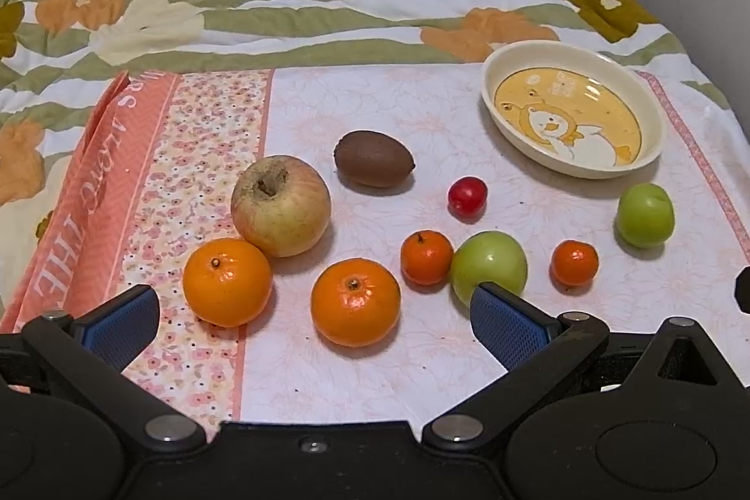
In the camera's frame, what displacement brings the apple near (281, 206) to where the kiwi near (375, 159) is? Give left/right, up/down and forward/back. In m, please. 0.070 m to the right, 0.034 m up, 0.061 m forward
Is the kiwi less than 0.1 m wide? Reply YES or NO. YES
